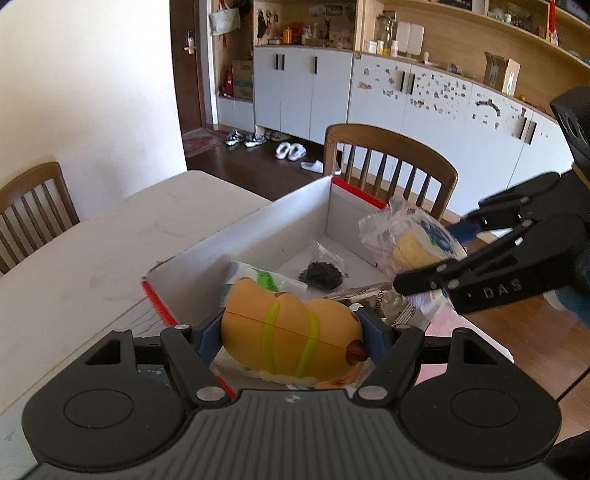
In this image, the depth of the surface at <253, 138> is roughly 2.52m.
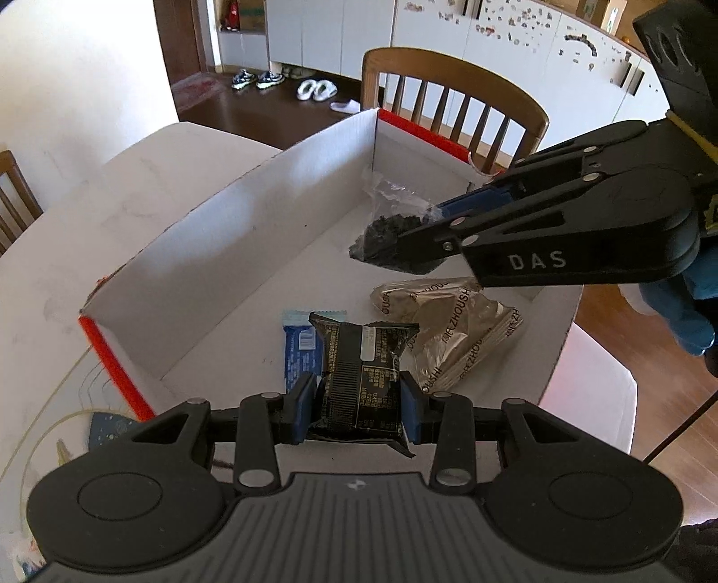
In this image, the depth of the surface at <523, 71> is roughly 1.20m.
